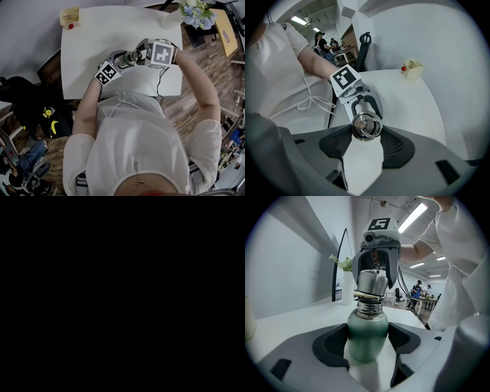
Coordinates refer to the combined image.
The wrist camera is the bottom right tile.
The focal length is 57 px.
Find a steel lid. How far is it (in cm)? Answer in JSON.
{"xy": [371, 283], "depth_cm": 7.6}
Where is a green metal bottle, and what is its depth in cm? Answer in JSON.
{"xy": [368, 333], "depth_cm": 7.5}
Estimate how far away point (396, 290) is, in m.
5.175
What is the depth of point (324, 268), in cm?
76.7
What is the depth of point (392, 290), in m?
5.381
